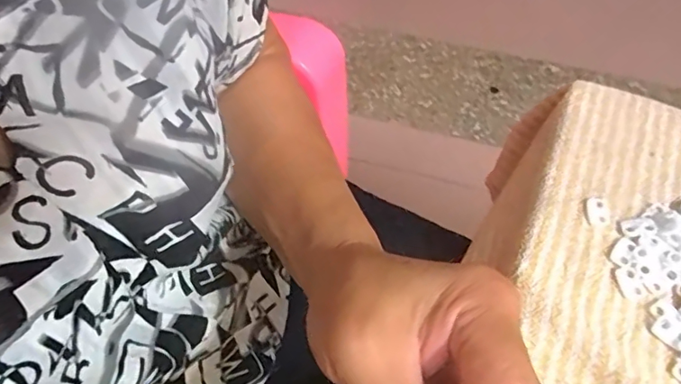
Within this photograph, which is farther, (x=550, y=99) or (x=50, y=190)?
(x=550, y=99)

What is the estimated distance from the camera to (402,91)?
1054 millimetres

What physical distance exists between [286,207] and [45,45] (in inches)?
5.00

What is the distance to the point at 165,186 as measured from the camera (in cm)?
19.9

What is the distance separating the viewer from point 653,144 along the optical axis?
0.347 m

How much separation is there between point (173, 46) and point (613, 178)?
0.914 ft

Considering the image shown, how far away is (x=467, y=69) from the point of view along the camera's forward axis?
1077 mm

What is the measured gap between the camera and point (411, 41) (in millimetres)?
1131

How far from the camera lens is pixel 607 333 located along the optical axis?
0.277 m

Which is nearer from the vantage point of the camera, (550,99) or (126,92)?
(126,92)

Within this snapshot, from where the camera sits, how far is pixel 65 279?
176 millimetres

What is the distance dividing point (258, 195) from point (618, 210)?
218mm

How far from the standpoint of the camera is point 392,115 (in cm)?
103.0

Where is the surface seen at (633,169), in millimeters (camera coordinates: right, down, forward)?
(191, -15, 335)

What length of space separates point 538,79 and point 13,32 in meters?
1.068

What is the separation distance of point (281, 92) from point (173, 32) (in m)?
0.123

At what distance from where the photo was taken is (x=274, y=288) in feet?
1.153

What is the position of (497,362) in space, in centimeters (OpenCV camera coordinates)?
(4.7, 5.2, 15.6)

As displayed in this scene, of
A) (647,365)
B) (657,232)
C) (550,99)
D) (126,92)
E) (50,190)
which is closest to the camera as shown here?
(50,190)

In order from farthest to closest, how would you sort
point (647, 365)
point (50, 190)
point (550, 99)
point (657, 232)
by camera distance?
point (550, 99) → point (657, 232) → point (647, 365) → point (50, 190)

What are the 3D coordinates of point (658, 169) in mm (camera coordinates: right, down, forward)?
(207, -15, 336)

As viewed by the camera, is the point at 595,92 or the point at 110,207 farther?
the point at 595,92

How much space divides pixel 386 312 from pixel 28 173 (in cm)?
12.3
